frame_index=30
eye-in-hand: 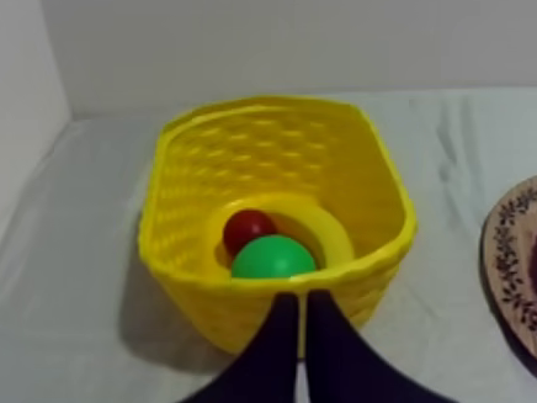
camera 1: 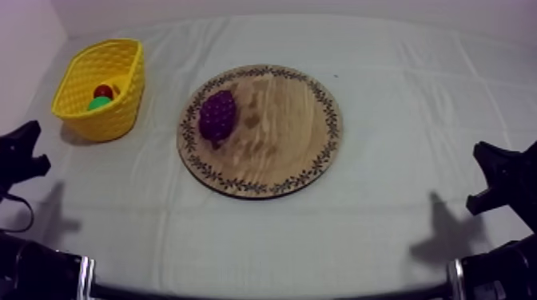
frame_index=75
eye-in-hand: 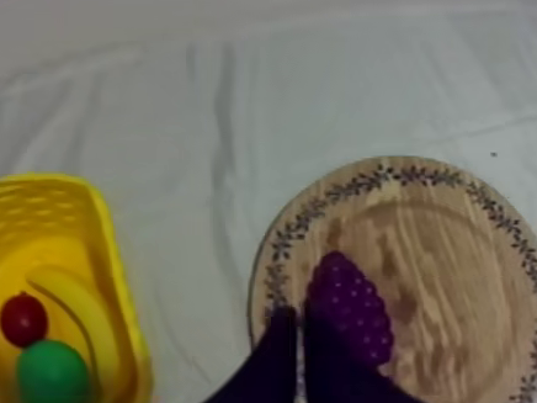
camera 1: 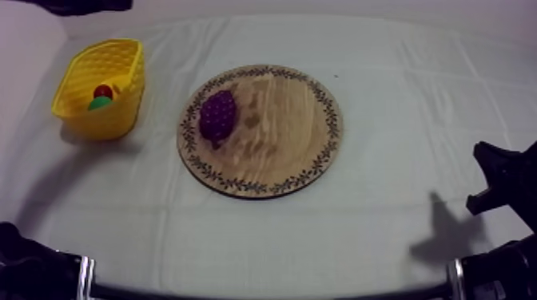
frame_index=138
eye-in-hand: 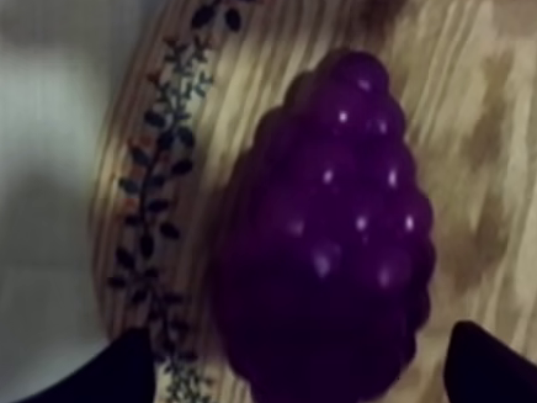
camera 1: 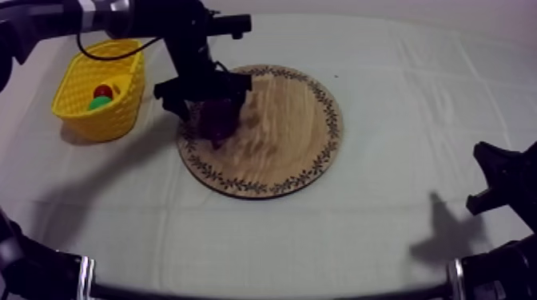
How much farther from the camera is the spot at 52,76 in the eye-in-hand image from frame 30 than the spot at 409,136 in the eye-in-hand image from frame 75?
0.127 m
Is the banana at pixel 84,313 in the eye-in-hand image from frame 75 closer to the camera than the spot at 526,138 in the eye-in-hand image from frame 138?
nope
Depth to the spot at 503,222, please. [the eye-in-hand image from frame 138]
around 0.193 m
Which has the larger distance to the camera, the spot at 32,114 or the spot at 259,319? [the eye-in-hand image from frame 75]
the spot at 32,114
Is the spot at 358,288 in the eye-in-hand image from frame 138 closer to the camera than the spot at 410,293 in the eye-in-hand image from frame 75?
yep
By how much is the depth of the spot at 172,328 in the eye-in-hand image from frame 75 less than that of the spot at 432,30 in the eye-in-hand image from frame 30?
0.192 m
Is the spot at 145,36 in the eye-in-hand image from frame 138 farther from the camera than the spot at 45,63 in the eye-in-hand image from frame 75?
nope
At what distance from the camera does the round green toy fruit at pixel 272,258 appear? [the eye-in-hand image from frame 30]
around 0.354 m
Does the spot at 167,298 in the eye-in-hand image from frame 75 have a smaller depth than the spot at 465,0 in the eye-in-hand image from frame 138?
nope
